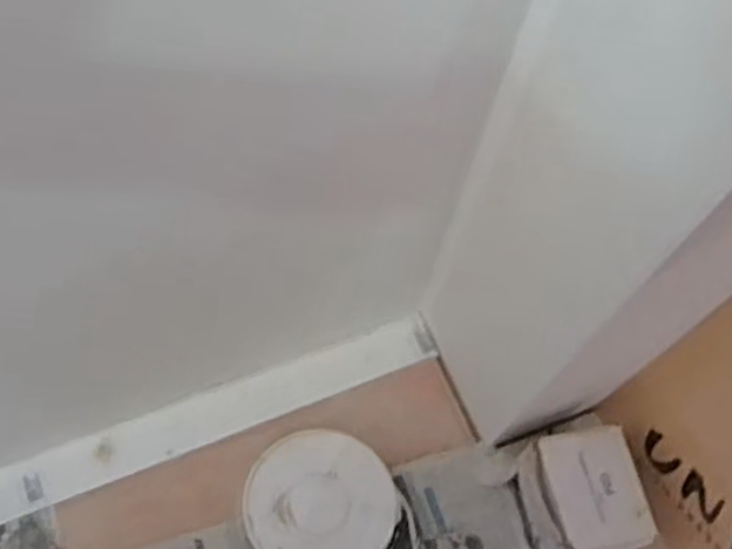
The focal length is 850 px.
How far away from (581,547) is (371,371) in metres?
0.320

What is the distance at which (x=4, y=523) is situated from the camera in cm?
93.9

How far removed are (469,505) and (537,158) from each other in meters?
0.479

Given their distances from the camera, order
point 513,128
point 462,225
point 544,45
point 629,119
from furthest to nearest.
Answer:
point 462,225 > point 513,128 > point 544,45 > point 629,119

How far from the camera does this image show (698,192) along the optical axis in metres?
0.515

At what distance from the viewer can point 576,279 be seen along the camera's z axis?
0.678 meters

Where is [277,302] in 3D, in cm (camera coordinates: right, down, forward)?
(-11.0, 3.4, 104.2)

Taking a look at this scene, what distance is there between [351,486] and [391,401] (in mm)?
142

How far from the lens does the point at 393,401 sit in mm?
1075

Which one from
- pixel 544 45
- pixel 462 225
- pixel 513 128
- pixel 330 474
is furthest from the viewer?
pixel 330 474

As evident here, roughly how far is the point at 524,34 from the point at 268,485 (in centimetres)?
57.2

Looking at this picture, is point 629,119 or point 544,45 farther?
point 544,45

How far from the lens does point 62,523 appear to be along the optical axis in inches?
37.75

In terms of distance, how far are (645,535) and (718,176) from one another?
1.707 feet

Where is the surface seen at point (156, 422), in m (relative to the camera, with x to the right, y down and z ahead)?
(-0.255, 0.181, 1.008)

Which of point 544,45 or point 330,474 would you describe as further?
point 330,474

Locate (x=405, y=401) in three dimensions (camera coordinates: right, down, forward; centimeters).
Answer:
(4.6, 16.0, 107.5)

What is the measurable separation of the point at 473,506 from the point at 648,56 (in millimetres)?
618

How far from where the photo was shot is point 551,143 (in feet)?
2.124

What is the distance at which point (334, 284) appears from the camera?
109.4 cm

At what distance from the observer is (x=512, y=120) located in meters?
0.685

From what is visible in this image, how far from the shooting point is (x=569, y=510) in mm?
907

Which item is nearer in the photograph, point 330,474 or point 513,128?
point 513,128
